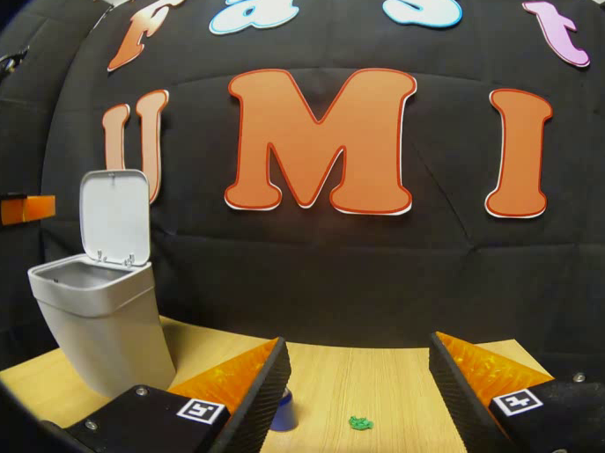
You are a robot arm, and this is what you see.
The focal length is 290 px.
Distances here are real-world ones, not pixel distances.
how far away is pixel column 381, row 310 from pixel column 437, row 237
Reply in plain English.
Straight-line distance, pixel column 437, row 237 to pixel column 381, row 310: 8.8 inches.
Work out how far pixel column 378, row 33 is from the camera's viewpoint. Answer in a sentence.
Pixel column 378, row 33 has a depth from the camera of 17.3 inches.
please estimate depth for pixel column 381, row 310
Tell me briefly.
Pixel column 381, row 310 is at a depth of 23.3 inches.
Give me the depth of pixel column 320, row 208. Answer in a sentence.
The range from the camera to pixel column 320, row 208 is 21.8 inches.
Give the depth of pixel column 234, row 43 relative to the camera. Answer in a sentence.
Measured from the camera, pixel column 234, row 43 is 19.9 inches away.
Compare the depth of pixel column 301, row 272 and pixel column 437, row 237. Which is farther? Answer in a sentence.
In this photo, of pixel column 301, row 272 and pixel column 437, row 237, the more distant one is pixel column 301, row 272.
From where this photo was taken, how far away is pixel column 395, row 232? Answer in a sentence.
Pixel column 395, row 232 has a depth from the camera of 21.1 inches.
